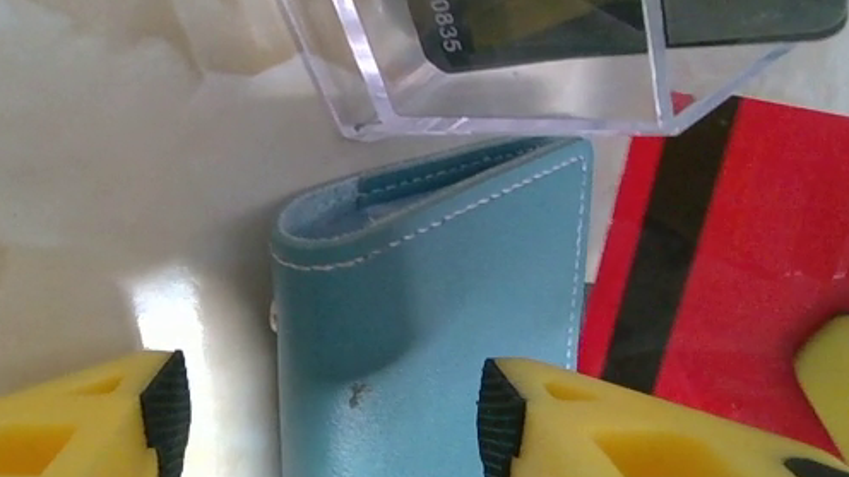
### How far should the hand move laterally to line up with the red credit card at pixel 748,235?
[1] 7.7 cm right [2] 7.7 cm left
1

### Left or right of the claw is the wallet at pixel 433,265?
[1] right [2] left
1

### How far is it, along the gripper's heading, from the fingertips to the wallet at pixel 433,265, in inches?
0.5 in.

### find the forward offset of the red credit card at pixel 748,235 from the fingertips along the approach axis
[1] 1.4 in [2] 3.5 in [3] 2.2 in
1

